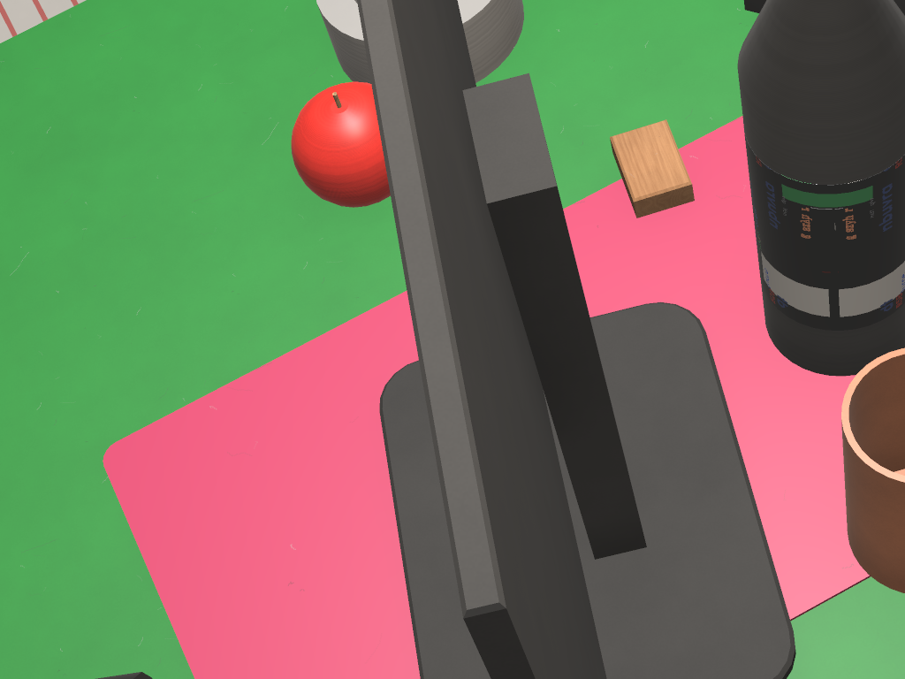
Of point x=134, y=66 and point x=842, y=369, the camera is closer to point x=842, y=369.
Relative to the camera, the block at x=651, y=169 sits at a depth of 0.95 m.
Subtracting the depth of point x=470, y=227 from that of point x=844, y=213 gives 0.26 m.
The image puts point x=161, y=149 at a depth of 1.06 m.
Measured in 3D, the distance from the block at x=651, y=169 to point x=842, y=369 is 0.16 m.
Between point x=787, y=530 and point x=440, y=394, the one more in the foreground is point x=440, y=394.
